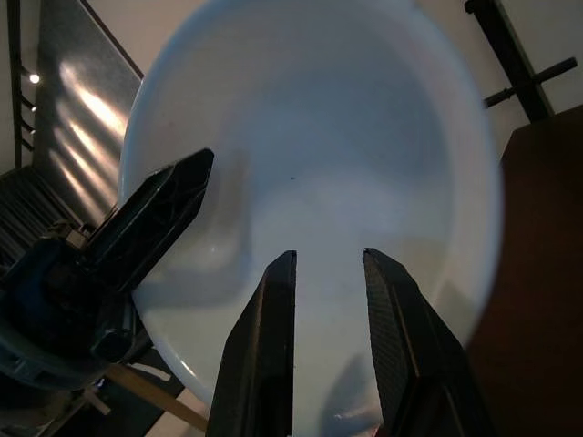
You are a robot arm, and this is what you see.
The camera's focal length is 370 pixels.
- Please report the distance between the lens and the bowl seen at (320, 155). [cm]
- around 16.0cm
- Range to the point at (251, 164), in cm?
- around 18.3cm
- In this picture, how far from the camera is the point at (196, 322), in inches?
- around 7.1in
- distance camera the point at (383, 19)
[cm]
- around 11.2cm
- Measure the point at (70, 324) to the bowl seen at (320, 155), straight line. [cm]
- around 13.2cm
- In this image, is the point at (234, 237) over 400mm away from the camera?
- no
